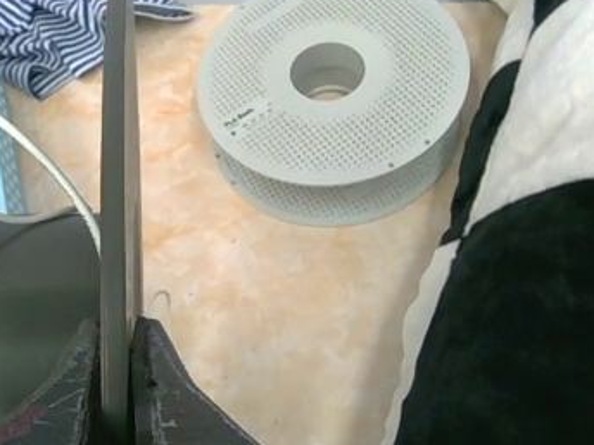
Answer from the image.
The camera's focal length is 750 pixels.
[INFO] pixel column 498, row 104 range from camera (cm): 54.3
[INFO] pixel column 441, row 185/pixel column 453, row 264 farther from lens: pixel column 441, row 185
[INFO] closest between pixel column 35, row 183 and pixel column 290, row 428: pixel column 290, row 428
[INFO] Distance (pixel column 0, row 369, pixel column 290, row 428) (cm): 40.2
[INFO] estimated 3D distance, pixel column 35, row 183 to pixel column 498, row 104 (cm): 37.5
